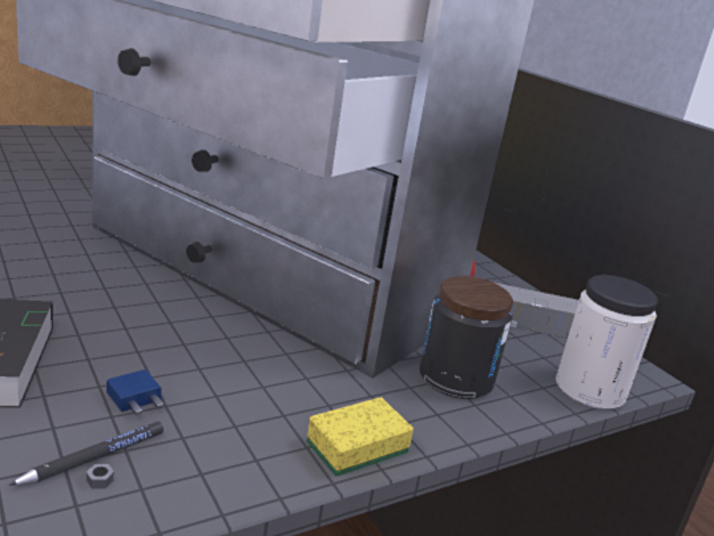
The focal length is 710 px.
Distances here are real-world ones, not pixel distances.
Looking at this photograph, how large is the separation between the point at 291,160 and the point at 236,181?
22.1 centimetres

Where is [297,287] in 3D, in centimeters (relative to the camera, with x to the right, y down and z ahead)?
(-7.0, 2.3, 83.8)

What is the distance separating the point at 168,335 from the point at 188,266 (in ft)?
0.46

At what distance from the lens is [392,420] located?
70.0 cm

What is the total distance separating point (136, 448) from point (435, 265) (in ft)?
1.28

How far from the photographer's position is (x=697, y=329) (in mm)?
981

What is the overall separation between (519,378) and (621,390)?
0.381 ft

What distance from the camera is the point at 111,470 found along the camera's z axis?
2.006 feet

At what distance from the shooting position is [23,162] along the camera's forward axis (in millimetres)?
1290

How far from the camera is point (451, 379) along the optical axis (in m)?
0.79

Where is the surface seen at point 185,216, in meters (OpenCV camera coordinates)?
(-0.223, -0.067, 0.926)

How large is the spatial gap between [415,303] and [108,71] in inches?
17.00

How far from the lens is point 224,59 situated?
66.9 centimetres

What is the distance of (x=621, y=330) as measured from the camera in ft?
2.57

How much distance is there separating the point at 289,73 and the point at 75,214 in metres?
0.62

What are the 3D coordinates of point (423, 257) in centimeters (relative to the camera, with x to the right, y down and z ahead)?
(7.5, -1.2, 81.2)

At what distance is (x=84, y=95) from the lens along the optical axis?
153.2 cm

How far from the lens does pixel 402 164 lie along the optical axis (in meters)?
0.72
